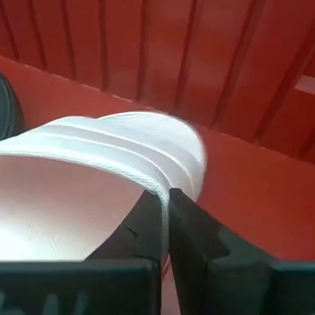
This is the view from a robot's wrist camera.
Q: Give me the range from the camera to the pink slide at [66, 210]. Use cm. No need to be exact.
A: Somewhere near 14 cm.
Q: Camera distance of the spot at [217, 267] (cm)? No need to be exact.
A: Its depth is about 6 cm.
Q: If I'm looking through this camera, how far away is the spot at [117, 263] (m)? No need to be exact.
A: The depth is 0.04 m.
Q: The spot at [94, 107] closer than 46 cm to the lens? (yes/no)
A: yes
